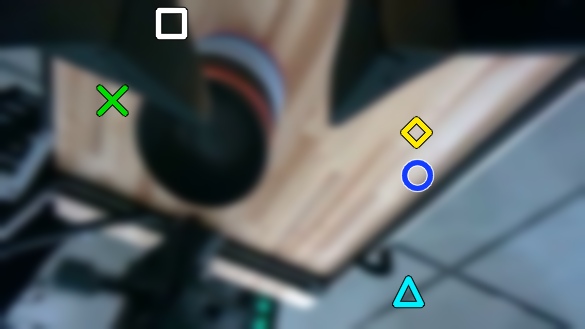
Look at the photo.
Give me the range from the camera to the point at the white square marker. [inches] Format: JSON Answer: {"result_in": 3.2}
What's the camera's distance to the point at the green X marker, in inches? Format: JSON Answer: {"result_in": 22.1}
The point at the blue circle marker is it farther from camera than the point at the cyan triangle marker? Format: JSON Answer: {"result": false}
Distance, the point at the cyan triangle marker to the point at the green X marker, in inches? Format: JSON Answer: {"result_in": 99.1}
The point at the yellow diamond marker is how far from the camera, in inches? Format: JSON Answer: {"result_in": 20.3}
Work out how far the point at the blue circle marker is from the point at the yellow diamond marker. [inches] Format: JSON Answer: {"result_in": 3.8}
